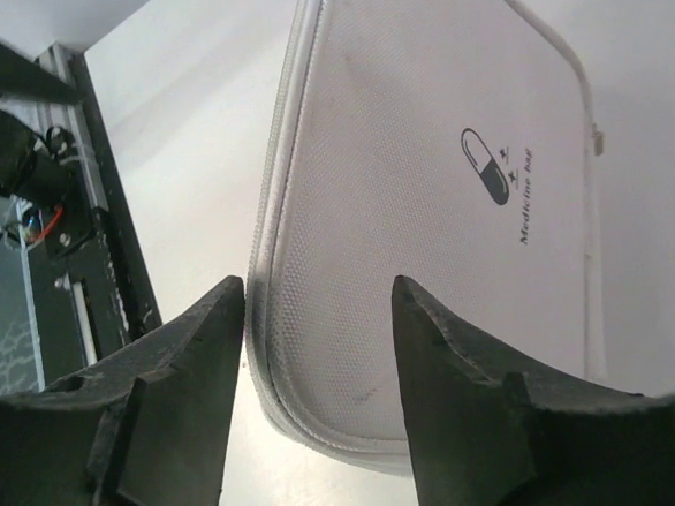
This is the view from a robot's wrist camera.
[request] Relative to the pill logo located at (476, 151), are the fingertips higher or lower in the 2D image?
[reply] Lower.
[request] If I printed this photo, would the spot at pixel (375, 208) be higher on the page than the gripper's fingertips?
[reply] Yes.
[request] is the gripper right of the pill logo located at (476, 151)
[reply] No.
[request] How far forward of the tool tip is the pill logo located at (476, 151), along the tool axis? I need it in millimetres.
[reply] 96 millimetres.
